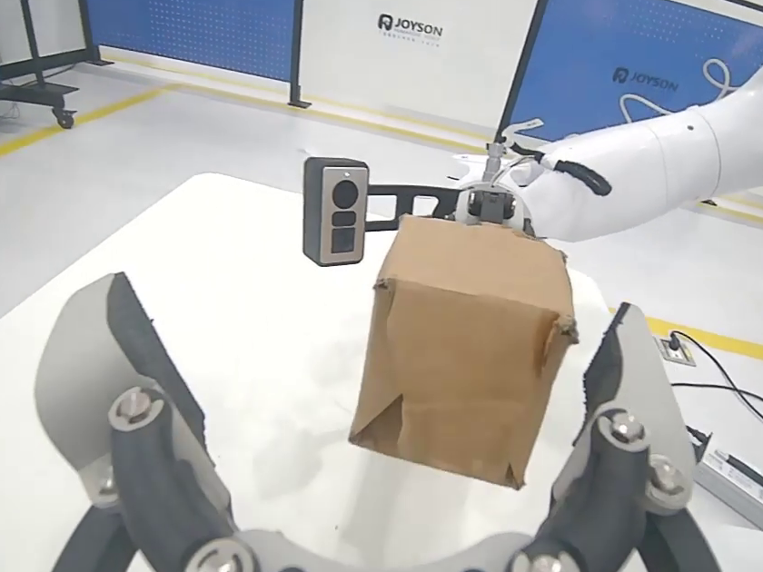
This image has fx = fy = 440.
Does the cardboard at pixel (470, 335) fit in 2 inches of space side to side? (Y/N)
N.
Can u tell how long the cardboard at pixel (470, 335) is
[inches] No need to be exact.
4
